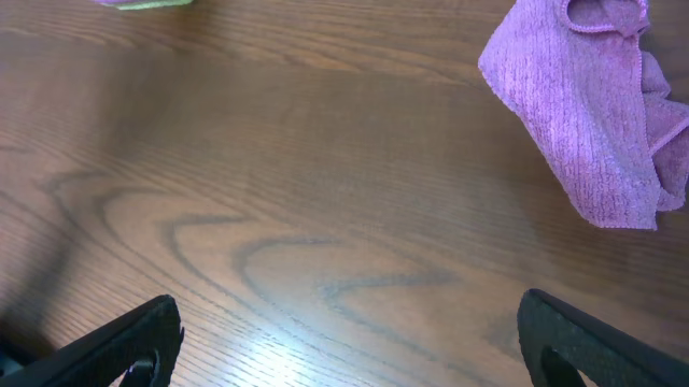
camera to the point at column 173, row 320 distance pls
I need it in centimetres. 9.6 centimetres.
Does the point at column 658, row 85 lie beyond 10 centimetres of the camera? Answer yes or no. Yes.
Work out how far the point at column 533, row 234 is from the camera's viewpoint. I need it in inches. Maybe 10.9 inches.
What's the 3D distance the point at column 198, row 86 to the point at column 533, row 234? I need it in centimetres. Close to 39.5 centimetres.
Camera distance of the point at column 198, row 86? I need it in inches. Its depth is about 16.7 inches.
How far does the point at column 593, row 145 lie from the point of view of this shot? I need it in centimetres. That's 22.9 centimetres.
